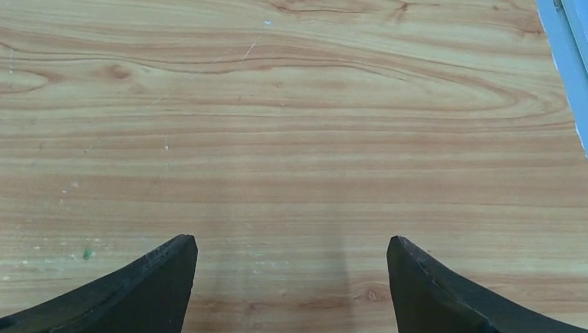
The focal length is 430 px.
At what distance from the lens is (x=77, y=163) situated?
18.9 cm

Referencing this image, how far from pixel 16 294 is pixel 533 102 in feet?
0.920

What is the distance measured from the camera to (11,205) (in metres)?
0.177

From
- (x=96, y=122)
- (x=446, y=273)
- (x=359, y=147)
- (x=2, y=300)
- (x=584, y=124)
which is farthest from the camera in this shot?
(x=584, y=124)

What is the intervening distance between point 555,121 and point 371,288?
0.521 feet

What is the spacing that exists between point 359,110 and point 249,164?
67 millimetres

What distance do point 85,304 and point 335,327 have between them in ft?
0.387

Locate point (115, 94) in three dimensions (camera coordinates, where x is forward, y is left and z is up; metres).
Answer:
(0.206, 0.083, 0.033)

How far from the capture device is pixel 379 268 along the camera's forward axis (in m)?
0.195

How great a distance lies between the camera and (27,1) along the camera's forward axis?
21.7cm

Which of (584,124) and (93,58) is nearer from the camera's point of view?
(93,58)

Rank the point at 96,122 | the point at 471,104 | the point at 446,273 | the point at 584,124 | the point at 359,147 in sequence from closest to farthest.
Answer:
the point at 446,273 → the point at 96,122 → the point at 359,147 → the point at 471,104 → the point at 584,124

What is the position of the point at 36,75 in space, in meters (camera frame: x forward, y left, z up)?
(0.202, 0.118, 0.041)

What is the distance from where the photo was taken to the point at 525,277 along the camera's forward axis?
207mm

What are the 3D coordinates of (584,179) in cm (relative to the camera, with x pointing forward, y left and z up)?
(23.9, -16.6, -0.7)

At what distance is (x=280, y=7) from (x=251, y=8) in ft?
0.054

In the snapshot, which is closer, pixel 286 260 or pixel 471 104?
pixel 286 260

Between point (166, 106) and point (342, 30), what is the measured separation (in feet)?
0.356

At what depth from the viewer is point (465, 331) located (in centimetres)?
7.7

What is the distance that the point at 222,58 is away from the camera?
225 mm

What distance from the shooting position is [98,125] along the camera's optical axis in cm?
19.8

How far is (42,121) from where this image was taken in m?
0.194

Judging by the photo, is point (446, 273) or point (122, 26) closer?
point (446, 273)
